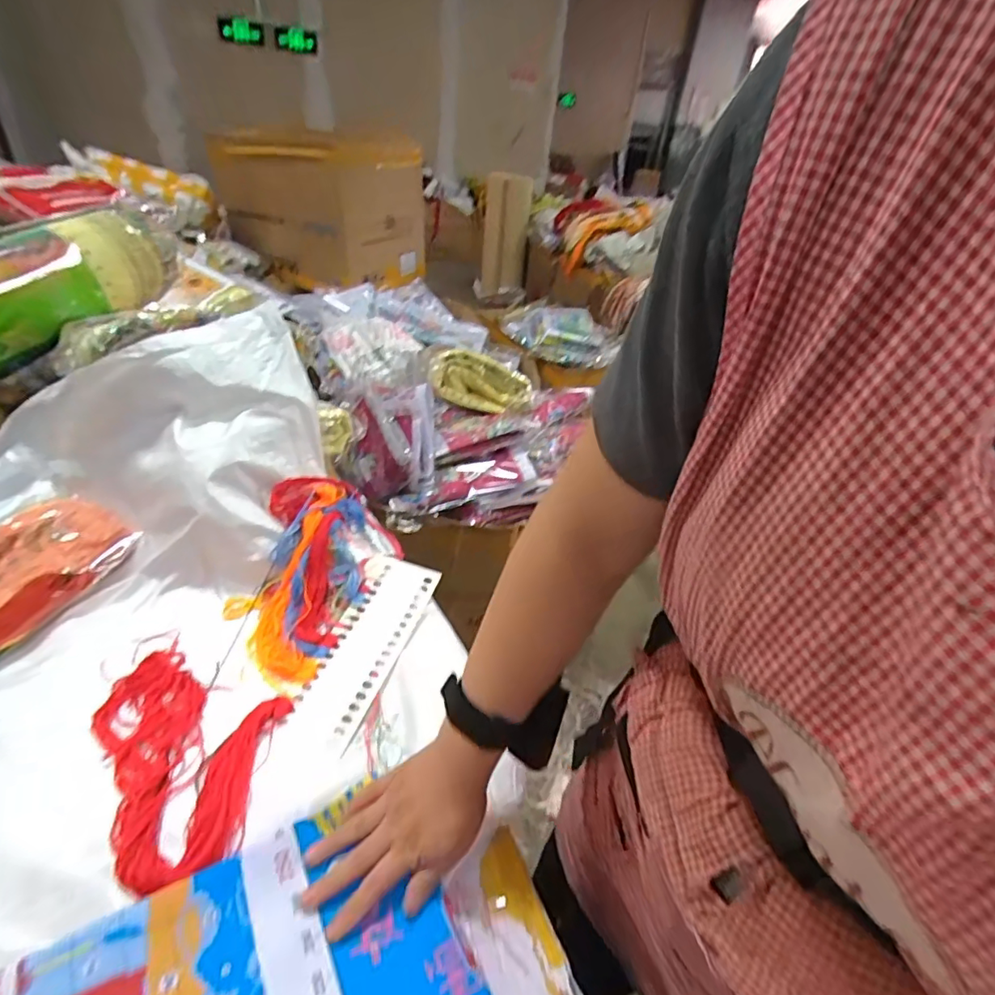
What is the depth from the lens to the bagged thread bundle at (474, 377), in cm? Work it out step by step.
Edges: (428, 370), (533, 396)
Actual size parallel to the image plane: about 27.6 cm
Apparent size = sqrt((533 - 428)^2 + (396 - 370)^2) = 108 px
Focal length: about 530 px
Depth = focal length * actual size / apparent size = 530 * 27.6 / 108 = 135.4 cm
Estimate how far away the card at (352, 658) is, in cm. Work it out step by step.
Edges: (410, 563), (308, 751)
Actual size parallel to the image plane: about 24.7 cm
Apparent size = sqrt((410 - 308)^2 + (751 - 563)^2) = 214 px
Depth = focal length * actual size / apparent size = 530 * 24.7 / 214 = 61.2 cm
